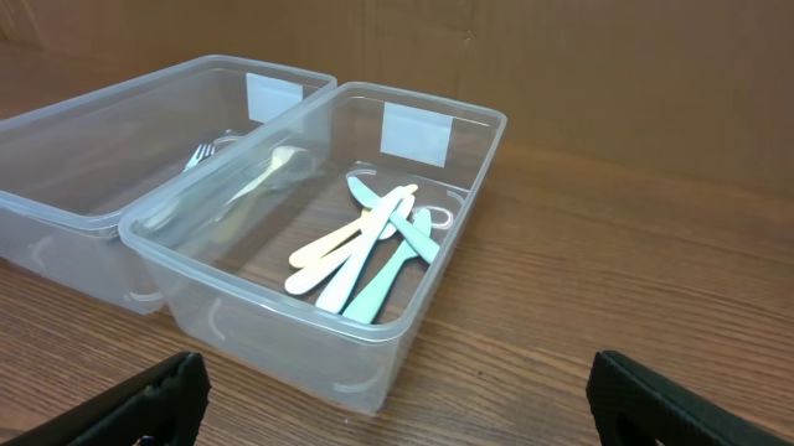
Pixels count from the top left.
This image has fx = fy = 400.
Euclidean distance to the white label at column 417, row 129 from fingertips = 393 millimetres
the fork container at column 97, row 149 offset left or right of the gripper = 297 millimetres to the left
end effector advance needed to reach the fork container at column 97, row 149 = 318 millimetres
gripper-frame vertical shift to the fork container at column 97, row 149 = 28 millimetres down
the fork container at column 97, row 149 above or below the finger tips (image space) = above
